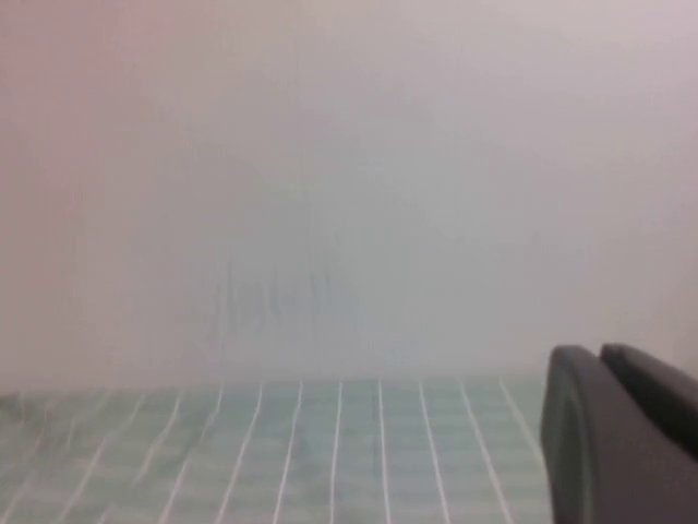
Please tell me the depth of pixel (48, 73) as seen from the camera.
1. 1.60 m
2. 3.42 m
3. 0.75 m

3

I'd like the distance from the camera to pixel (561, 227).
1. 1.07 m
2. 1.52 m
3. 0.76 m
4. 0.54 m

3

Depth to pixel (531, 176), please.
1. 0.74 m
2. 1.08 m

1

Camera-to-pixel (678, 297) range?
1. 2.93 m
2. 1.88 m
3. 0.77 m
4. 1.21 m

3

Along the viewing direction, how far away is pixel (163, 338)?
1. 1.54 m
2. 0.82 m

2

Can you tell how far pixel (681, 319) is from the camera?
1. 1.49 m
2. 0.41 m
3. 0.78 m
4. 2.83 m

3

How far away does pixel (302, 352) sit from the point where this was shot?
1. 0.81 m
2. 0.26 m
3. 0.46 m

1

